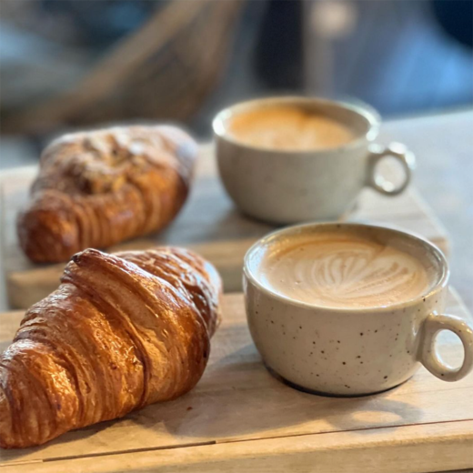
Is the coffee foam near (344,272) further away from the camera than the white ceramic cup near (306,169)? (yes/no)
no

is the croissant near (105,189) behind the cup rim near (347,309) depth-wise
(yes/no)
yes

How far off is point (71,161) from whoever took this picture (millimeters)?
Maybe 756 millimeters.

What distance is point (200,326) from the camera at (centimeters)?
Estimated at 58.4 centimeters.

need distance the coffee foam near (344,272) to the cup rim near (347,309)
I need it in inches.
Around 1.9 inches, point to point.

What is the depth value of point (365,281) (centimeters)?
I'd estimate 59.9 centimeters.

